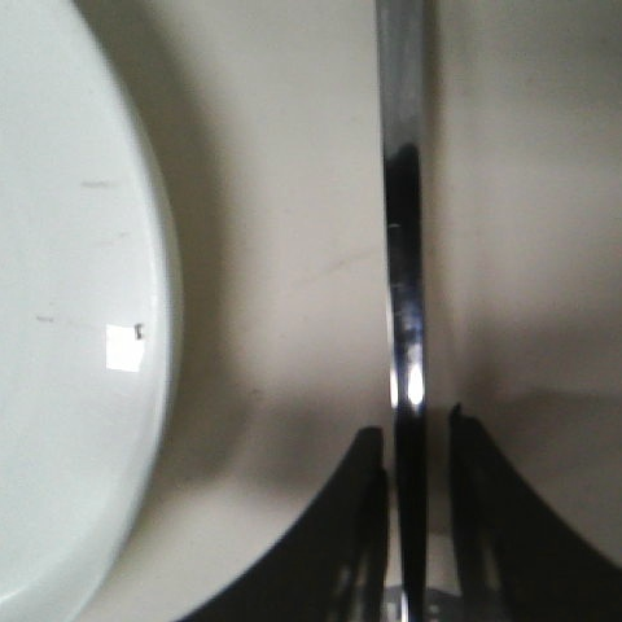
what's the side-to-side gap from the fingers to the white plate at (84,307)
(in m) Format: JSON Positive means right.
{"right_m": -0.071}

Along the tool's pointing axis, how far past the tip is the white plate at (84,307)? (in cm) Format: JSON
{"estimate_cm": 2.6}

